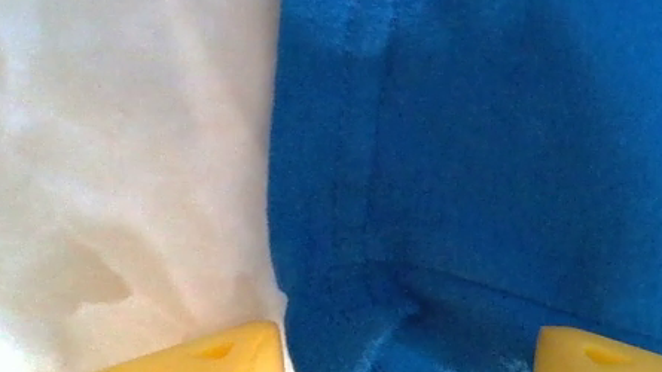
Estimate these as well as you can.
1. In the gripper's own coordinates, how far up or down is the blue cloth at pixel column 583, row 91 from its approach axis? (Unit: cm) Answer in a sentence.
Go 3 centimetres up.
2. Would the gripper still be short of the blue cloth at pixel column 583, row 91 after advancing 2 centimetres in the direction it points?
yes
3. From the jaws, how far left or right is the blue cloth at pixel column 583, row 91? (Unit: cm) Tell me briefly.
Approximately 3 centimetres right.
